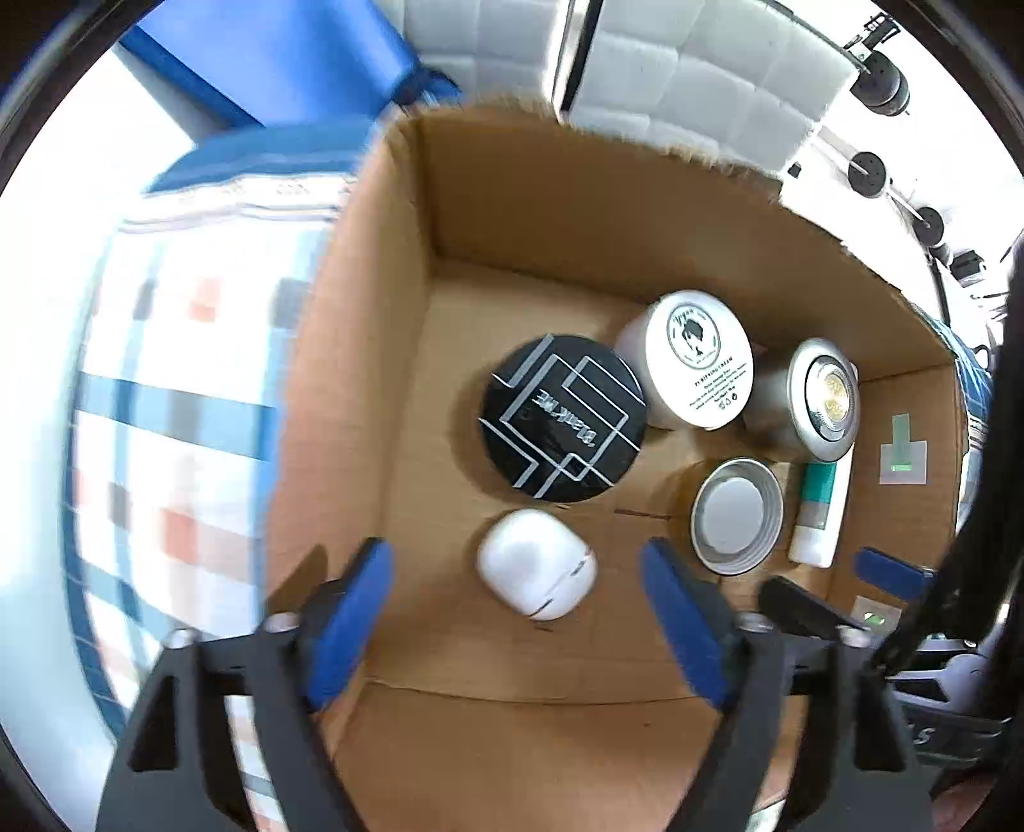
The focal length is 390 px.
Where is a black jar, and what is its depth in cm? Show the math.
Position in the image: (562, 418)
Opposite edges: (540, 500), (585, 337)
Span in pixels = sqrt((585 - 540)^2 + (500 - 337)^2) = 169 px
Physical span ≈ 7.1 cm
Distance from the camera = focal length * physical span / span in pixels = 390 * 7.1 / 169 = 16.4 cm
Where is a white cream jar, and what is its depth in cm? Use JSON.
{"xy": [698, 359], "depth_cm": 16.0}
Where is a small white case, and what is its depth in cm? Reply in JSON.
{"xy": [536, 564], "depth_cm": 16.3}
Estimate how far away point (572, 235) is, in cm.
15.1
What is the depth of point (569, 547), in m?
0.17
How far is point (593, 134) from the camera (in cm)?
9.3
